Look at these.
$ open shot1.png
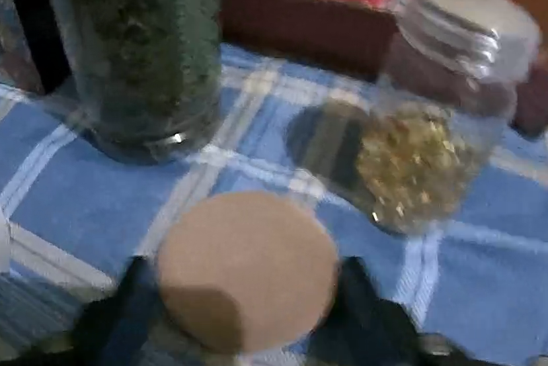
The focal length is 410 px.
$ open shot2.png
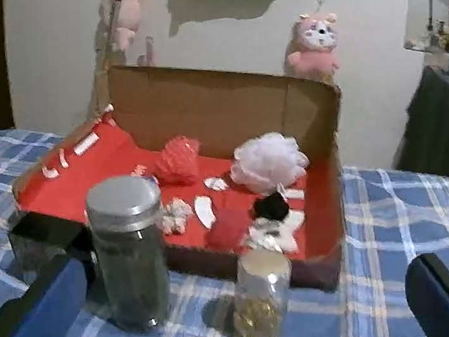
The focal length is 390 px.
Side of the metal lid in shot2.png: left.
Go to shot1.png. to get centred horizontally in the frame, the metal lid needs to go left.
